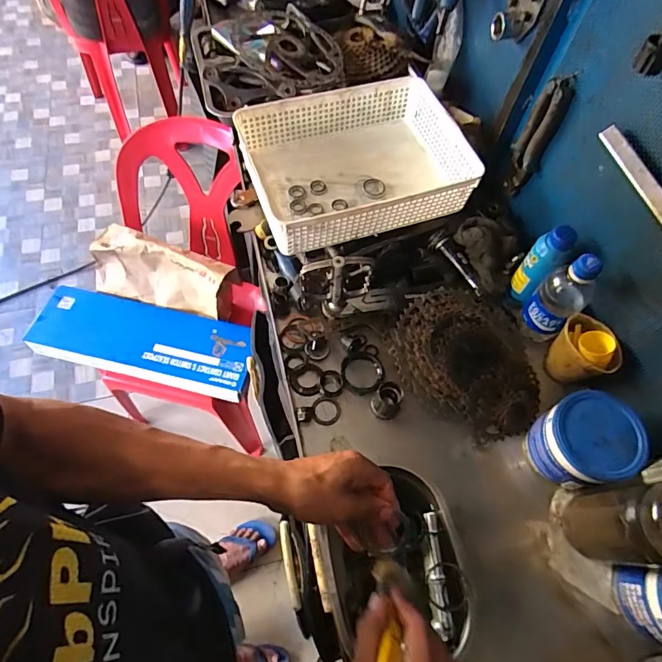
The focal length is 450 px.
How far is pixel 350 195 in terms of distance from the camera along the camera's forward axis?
0.72 metres

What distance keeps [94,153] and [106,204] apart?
0.963 ft

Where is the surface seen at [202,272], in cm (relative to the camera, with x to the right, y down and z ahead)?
(-28.4, -12.9, 99.3)

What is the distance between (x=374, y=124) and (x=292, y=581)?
812mm

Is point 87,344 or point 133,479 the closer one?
point 133,479

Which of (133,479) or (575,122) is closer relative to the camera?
(133,479)

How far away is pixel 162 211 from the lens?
173.5cm

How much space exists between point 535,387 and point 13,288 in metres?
1.76

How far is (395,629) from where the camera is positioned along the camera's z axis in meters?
0.39

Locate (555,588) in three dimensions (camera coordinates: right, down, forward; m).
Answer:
(0.260, 0.298, 0.519)

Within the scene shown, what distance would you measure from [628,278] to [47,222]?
1.94 metres

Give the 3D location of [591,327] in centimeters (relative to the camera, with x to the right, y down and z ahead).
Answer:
(34.1, -0.4, 58.7)

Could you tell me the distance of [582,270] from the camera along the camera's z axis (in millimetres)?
542

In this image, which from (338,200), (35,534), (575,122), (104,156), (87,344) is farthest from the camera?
(104,156)

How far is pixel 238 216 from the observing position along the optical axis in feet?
2.37

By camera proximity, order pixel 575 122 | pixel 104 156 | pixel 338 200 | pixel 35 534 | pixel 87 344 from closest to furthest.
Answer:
pixel 35 534 < pixel 575 122 < pixel 338 200 < pixel 87 344 < pixel 104 156

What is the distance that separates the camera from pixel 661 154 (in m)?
0.47

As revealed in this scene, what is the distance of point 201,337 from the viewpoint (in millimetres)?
1045

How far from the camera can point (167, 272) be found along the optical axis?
3.407 feet

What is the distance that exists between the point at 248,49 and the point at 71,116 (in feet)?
5.77

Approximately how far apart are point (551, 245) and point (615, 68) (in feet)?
0.67

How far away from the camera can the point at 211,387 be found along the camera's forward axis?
39.34 inches

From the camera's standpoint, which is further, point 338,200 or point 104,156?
point 104,156
